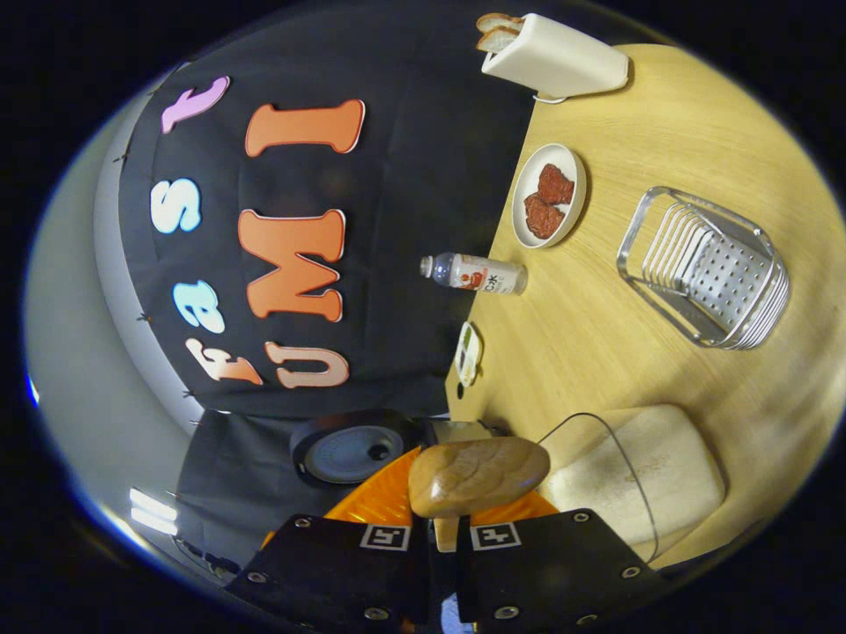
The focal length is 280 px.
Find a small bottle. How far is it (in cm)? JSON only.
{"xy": [460, 271], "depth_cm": 46.9}
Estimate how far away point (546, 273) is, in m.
0.446
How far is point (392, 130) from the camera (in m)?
0.507
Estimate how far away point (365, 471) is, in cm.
48.9
